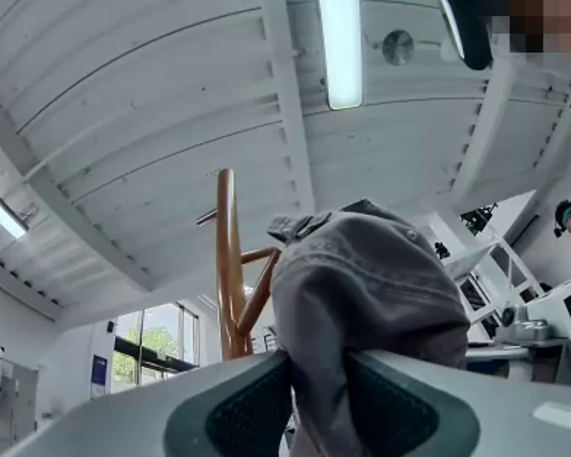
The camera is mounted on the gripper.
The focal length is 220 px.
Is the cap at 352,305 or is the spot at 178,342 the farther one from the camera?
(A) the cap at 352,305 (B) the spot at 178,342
(B) the spot at 178,342
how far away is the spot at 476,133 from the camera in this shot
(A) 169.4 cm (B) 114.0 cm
(A) 169.4 cm
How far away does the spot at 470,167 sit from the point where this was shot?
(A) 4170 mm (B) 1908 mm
(B) 1908 mm
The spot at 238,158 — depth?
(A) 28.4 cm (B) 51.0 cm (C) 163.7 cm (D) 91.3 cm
(C) 163.7 cm
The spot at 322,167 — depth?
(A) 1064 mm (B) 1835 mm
(B) 1835 mm
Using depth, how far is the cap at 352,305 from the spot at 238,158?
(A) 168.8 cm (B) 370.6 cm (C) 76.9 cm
(A) 168.8 cm
